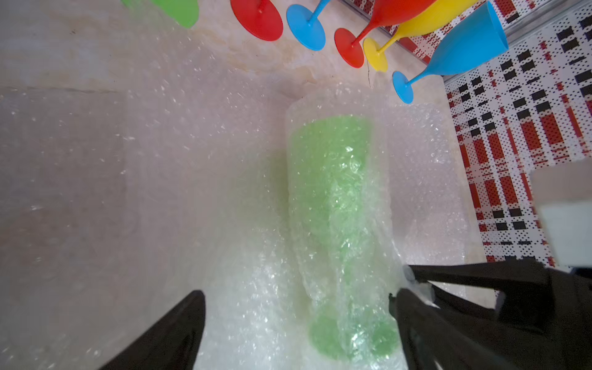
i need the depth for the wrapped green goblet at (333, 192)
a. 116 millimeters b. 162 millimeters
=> b
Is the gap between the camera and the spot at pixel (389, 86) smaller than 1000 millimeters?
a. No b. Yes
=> b
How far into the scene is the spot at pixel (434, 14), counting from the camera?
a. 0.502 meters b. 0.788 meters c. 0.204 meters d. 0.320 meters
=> d
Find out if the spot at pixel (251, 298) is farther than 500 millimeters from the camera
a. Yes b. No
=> b
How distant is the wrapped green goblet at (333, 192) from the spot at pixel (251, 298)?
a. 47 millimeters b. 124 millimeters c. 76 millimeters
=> b
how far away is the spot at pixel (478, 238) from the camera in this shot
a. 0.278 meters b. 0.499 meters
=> b
